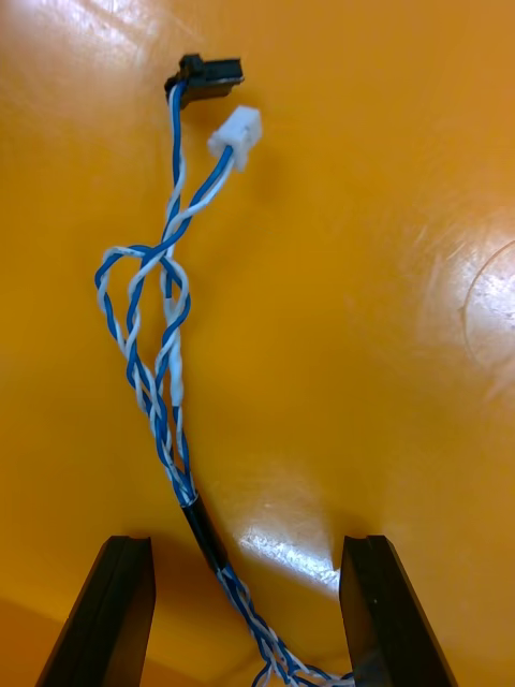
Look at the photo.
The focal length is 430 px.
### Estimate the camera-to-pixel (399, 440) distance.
Roughly 9.4 centimeters.

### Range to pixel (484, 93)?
Looks like 7.3 centimeters.

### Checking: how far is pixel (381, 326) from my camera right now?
8.6 centimeters.

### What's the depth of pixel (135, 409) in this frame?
9.3 centimeters, roughly.

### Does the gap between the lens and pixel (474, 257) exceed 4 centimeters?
yes

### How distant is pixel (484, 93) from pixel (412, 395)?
5.8 centimeters

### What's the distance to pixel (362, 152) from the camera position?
About 7.6 centimeters.

